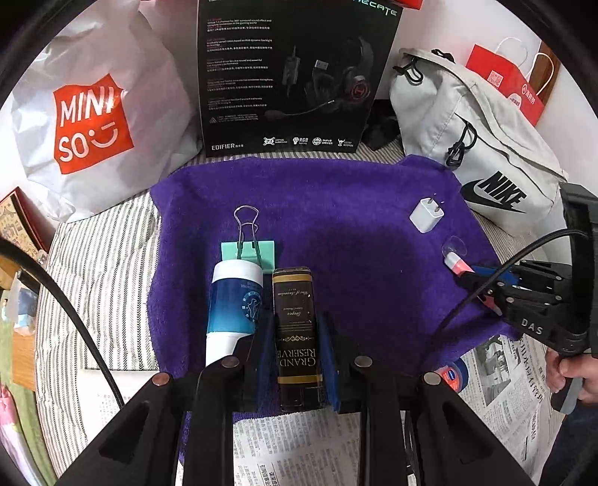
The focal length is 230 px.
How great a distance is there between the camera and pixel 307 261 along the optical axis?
194mm

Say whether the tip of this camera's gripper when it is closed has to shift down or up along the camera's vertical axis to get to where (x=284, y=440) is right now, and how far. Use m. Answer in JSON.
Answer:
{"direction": "down", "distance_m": 0.091}

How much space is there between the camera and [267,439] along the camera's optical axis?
123mm

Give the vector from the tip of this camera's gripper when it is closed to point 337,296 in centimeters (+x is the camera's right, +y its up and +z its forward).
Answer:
(3.4, 0.5, 5.0)

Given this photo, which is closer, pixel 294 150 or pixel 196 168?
pixel 196 168

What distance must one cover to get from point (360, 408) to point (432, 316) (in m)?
0.16

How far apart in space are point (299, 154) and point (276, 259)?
0.17m

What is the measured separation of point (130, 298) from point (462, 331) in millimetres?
310

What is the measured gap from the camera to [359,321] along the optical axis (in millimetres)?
172

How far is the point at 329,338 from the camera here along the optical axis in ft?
0.30

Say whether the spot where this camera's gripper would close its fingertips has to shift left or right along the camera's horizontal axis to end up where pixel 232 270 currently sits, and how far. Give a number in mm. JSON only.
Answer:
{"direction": "left", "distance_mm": 40}

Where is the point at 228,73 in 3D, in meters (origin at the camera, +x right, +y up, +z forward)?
(-0.067, 0.188, 0.169)

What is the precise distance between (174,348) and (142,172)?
0.18m

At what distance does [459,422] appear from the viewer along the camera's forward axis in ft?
0.14

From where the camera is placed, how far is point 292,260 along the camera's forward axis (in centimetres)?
19.2

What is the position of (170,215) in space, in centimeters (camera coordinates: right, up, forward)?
(-10.2, 3.6, 16.4)

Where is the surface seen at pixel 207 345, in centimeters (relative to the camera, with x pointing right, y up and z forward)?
(-5.2, -5.1, 12.2)

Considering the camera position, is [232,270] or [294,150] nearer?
[232,270]

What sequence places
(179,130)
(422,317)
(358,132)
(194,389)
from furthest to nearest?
(358,132) → (179,130) → (422,317) → (194,389)

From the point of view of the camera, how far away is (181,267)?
0.15 meters

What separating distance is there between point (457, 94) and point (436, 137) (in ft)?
0.23

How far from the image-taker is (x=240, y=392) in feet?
0.22

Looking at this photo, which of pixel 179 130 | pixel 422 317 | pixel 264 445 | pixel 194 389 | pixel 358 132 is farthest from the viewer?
pixel 358 132

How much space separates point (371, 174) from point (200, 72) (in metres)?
0.22

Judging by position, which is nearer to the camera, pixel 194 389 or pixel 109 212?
pixel 194 389

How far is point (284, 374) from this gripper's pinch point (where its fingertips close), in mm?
35

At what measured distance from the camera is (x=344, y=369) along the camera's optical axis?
0.07 meters
